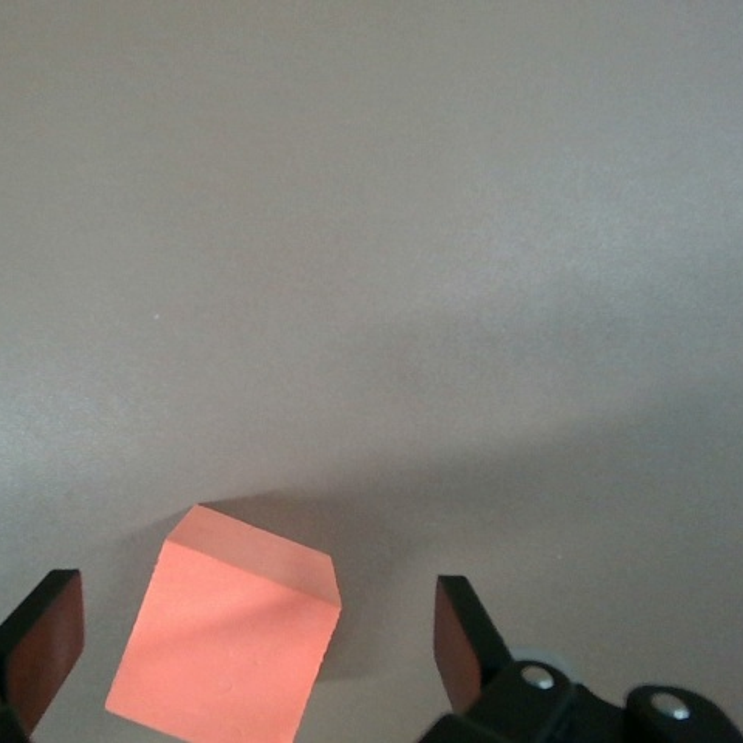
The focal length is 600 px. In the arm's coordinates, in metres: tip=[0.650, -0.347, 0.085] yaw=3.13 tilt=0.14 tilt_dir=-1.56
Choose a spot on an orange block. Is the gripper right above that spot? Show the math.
Orange block: pixel (228, 643)
Going straight down, the gripper lands at: (267, 566)
Offset right in the image ≈ -0.013 m
Offset up in the image ≈ -0.023 m
Image right, in the arm's axes = (cos(yaw), sin(yaw)) = (cos(3.13), sin(3.13)) = (-1.000, 0.012)
Image up, in the arm's axes = (-sin(yaw), cos(yaw)) = (-0.012, -1.000)
Move = offset right · image right + offset up · image up = -0.013 · (-1.000, 0.012) + (-0.023) · (-0.012, -1.000) = (0.013, 0.023) m
Target = tip + move = (0.650, -0.347) + (0.013, 0.023) = (0.663, -0.324) m
Length of the move = √(0.013² + 0.023²) = 0.026 m
Lined up (within 0.02 m)? 0.026 ≥ 0.02, so no
